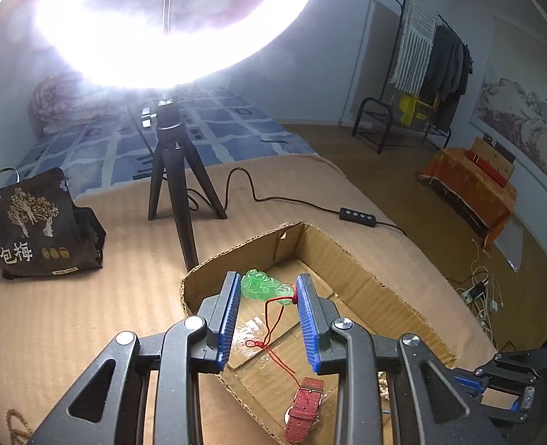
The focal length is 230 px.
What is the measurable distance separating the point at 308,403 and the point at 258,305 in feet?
0.42

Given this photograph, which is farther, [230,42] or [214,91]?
[214,91]

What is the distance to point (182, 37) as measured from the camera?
0.452ft

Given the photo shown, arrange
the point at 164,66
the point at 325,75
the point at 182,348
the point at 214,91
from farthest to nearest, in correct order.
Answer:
1. the point at 325,75
2. the point at 214,91
3. the point at 164,66
4. the point at 182,348

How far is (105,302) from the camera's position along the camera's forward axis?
0.21 m

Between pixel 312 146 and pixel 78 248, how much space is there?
1.44 metres

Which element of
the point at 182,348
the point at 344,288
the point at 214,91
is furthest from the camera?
the point at 214,91

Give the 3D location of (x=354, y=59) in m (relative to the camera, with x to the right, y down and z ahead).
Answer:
(0.693, -1.359, 1.484)

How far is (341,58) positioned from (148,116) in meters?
1.86

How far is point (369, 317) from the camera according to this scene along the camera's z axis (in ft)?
0.78

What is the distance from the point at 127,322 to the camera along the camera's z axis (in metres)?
0.20

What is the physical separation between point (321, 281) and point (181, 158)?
0.711 feet

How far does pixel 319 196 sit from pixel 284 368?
31.4 centimetres

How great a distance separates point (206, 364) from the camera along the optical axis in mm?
64

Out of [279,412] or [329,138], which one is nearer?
[279,412]

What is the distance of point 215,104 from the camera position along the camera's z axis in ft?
2.87

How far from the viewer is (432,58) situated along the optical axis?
1.24 m

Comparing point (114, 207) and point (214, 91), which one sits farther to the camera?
point (214, 91)

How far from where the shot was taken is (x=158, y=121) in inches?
7.59

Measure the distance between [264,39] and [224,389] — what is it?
0.32 metres

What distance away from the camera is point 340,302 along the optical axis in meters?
0.26

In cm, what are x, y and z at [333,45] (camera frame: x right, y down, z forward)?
(47.4, -135.2, 134.2)

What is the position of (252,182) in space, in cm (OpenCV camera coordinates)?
(-3.8, -7.6, 42.8)
